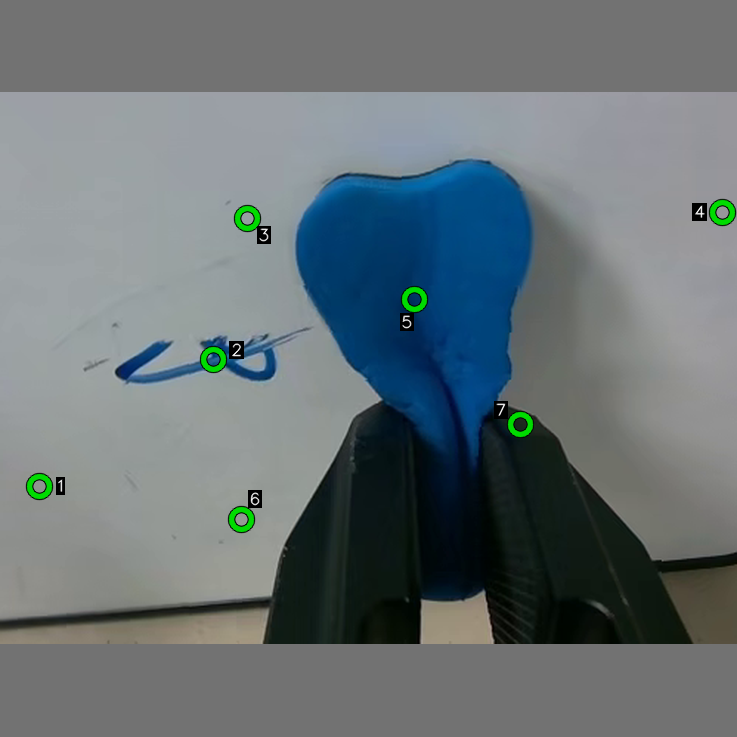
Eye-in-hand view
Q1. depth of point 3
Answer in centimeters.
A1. ~10.6 centimeters

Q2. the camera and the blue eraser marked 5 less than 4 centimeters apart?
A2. No

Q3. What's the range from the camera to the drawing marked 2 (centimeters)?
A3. ~12.2 centimeters

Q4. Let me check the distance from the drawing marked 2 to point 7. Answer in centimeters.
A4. ~6.7 centimeters

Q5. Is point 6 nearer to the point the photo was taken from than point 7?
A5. No

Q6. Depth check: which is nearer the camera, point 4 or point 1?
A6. Point 4

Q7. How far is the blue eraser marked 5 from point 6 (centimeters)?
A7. ~8.4 centimeters

